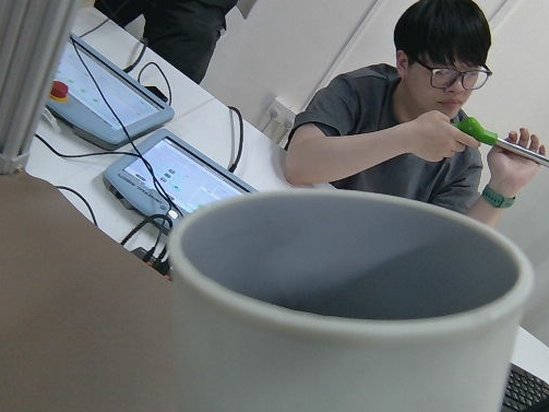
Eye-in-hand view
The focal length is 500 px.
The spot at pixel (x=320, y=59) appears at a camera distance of 2323 millimeters.
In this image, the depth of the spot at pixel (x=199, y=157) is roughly 935 millimeters.
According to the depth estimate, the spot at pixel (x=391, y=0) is 2128 millimeters from the camera.
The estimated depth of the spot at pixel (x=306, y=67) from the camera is 2359 millimeters.
